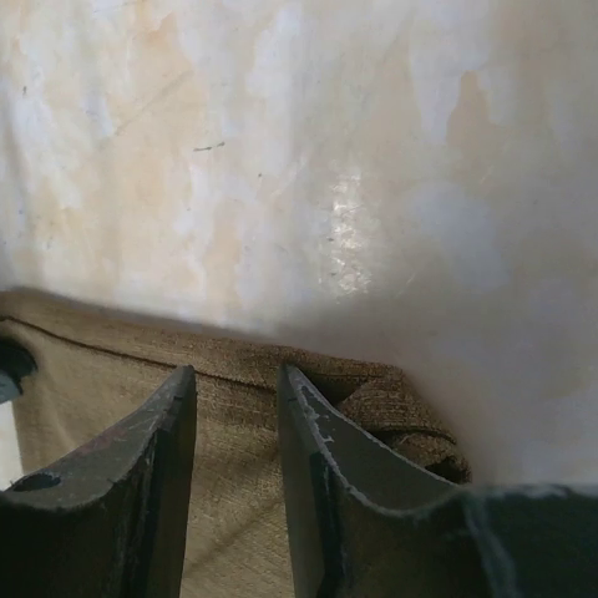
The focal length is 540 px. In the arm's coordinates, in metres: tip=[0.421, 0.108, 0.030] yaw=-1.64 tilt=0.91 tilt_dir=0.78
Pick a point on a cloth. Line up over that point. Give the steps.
Cloth: pixel (106, 358)
Going straight down, the gripper lands at: (258, 367)
Offset right in the image ≈ -0.077 m
Offset up in the image ≈ -0.020 m
Image right, in the arm's axes = (cos(yaw), sin(yaw)) = (cos(-1.64), sin(-1.64)) = (-0.069, -0.998)
Image up, in the arm's axes = (-sin(yaw), cos(yaw)) = (0.998, -0.069)
Move = offset right · image right + offset up · image up = -0.077 · (-0.069, -0.998) + (-0.020) · (0.998, -0.069) = (-0.015, 0.078) m
New position = tip + move = (0.421, 0.108) + (-0.015, 0.078) = (0.406, 0.186) m
Length of the move = √((-0.015)² + 0.078²) = 0.079 m
Lined up before moving (within 0.02 m)? 0.079 ≥ 0.02, so no
